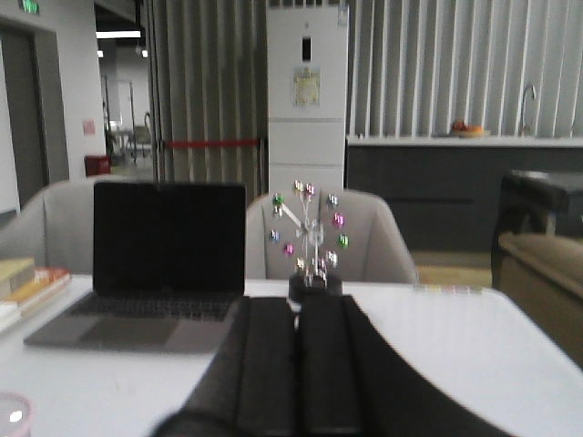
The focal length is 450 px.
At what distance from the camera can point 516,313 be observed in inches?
30.78

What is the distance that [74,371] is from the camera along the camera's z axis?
60.6 centimetres

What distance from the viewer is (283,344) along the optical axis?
9.6 cm

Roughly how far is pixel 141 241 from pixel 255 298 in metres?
0.800

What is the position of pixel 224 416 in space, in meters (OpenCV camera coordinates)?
(-0.011, 0.035, 0.075)

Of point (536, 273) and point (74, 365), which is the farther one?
point (536, 273)

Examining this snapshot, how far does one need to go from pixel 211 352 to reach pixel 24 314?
0.350 meters

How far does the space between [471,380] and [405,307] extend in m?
0.227

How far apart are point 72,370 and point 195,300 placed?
0.248 m

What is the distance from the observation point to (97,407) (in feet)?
1.751

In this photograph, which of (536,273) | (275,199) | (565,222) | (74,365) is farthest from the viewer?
(565,222)

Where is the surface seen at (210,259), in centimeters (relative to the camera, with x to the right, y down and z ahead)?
(-14.8, 9.8, 85.8)

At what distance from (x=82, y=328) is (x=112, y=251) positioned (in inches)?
7.49

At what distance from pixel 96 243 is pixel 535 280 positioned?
4.208ft

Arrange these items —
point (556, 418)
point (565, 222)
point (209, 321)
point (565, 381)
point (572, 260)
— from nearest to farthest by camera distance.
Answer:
point (556, 418), point (565, 381), point (209, 321), point (572, 260), point (565, 222)

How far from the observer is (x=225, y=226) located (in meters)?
0.853

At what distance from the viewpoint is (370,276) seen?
1.035 meters

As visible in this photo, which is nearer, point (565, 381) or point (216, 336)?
point (565, 381)

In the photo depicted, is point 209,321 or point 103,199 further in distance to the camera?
point 103,199

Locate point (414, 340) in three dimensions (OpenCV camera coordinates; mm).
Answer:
(192, 202, 686)

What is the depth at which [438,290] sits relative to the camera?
88.1cm

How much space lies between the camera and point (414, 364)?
0.620 meters

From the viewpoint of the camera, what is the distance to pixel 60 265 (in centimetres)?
123.5
